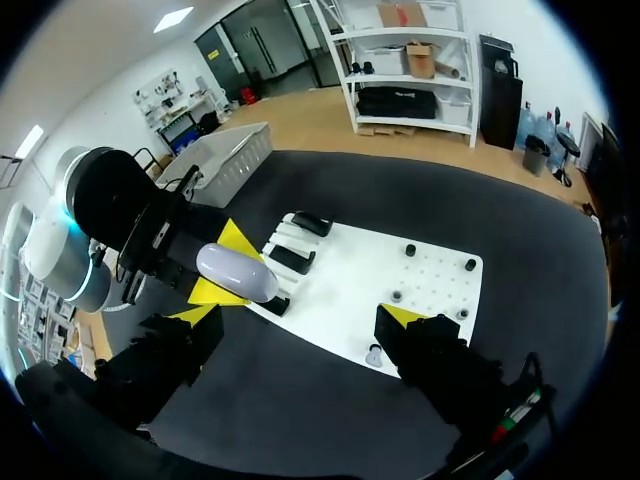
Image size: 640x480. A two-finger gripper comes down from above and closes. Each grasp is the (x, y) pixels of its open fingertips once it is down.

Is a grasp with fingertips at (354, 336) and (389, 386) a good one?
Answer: Yes

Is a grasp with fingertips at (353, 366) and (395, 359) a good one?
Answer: Yes

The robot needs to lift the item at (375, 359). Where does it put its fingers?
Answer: [[356, 363], [391, 353]]

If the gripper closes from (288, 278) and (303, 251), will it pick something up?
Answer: Yes

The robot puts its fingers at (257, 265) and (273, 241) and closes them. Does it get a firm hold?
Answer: No

